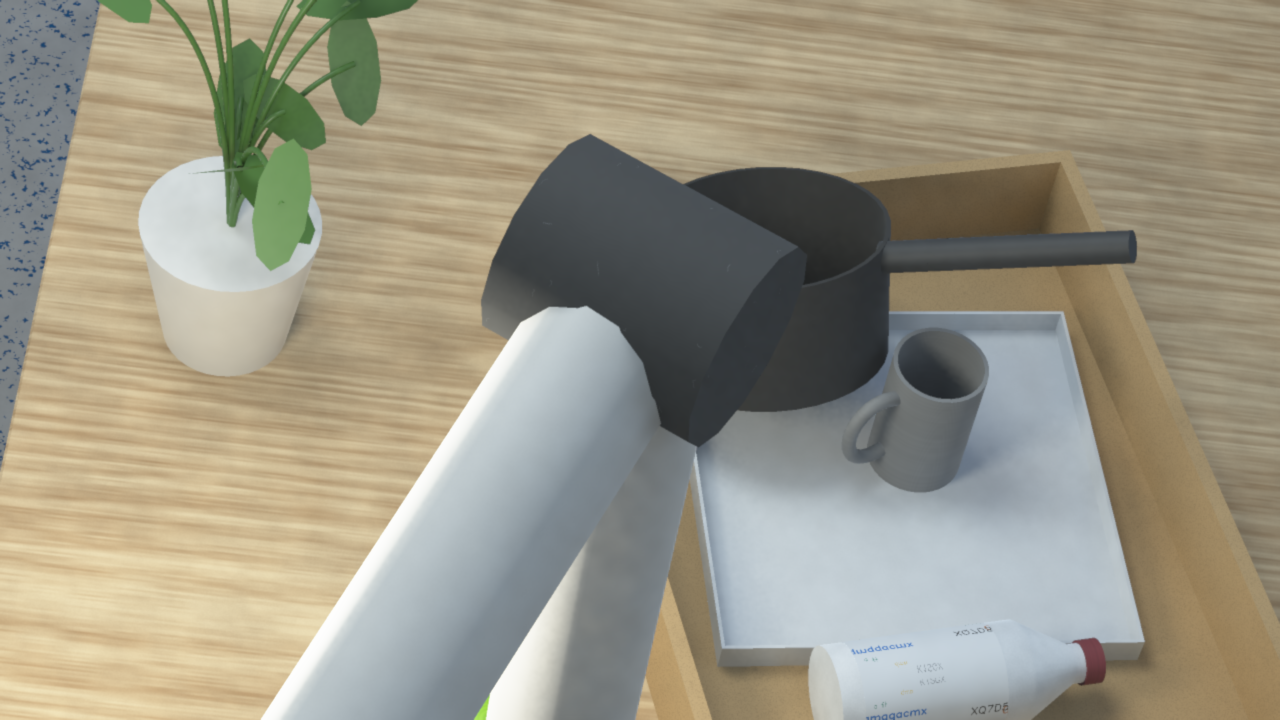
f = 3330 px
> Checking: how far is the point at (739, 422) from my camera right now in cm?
Roughly 231 centimeters.
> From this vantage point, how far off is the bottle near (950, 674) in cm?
Roughly 212 centimeters.
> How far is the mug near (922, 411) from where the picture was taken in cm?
Roughly 222 centimeters.
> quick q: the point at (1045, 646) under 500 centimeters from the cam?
Yep.
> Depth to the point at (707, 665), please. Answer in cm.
Roughly 218 centimeters.
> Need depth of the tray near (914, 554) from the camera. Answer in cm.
Roughly 225 centimeters.
